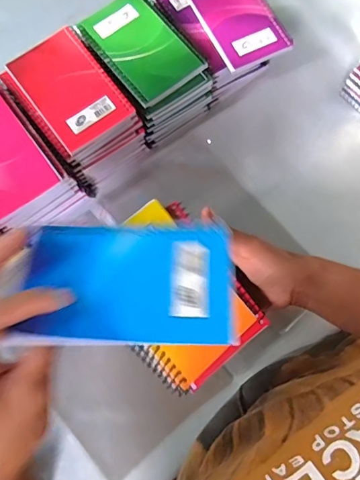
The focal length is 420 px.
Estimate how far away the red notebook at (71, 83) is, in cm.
44.2
